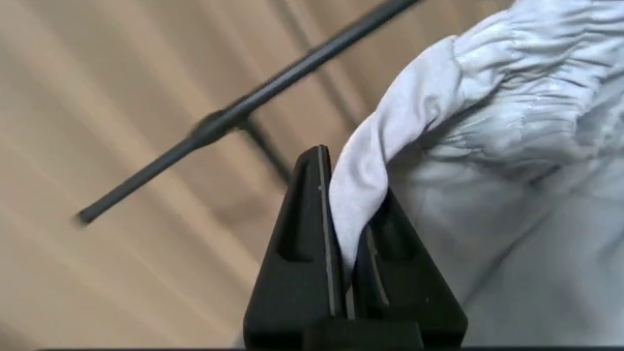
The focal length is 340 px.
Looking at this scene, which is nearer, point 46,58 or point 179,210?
point 46,58

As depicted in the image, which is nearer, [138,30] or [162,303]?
[138,30]

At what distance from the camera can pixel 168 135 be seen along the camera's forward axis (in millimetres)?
698

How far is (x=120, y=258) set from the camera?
2.861 feet

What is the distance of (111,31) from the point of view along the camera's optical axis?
60.9 cm

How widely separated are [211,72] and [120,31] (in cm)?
17.7

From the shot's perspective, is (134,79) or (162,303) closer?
(134,79)

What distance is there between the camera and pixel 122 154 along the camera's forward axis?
0.737 metres

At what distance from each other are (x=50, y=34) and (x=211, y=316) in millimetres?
778

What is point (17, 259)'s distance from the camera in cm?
90.9

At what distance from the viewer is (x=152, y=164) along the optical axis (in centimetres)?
47.0

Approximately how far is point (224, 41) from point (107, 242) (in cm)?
59.1

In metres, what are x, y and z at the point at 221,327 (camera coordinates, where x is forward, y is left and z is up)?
(1.000, 0.268, -0.453)

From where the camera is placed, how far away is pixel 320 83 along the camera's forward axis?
0.654 m

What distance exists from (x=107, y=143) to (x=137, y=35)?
0.851ft

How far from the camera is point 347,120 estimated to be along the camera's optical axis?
691 millimetres

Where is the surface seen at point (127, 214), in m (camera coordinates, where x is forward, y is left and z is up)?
(0.794, 0.438, -0.093)

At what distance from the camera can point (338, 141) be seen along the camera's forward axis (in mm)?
732

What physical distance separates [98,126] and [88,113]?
3.2cm

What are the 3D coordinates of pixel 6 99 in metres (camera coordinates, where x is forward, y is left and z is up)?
(0.683, 0.631, 0.156)

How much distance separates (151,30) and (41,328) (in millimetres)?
1081
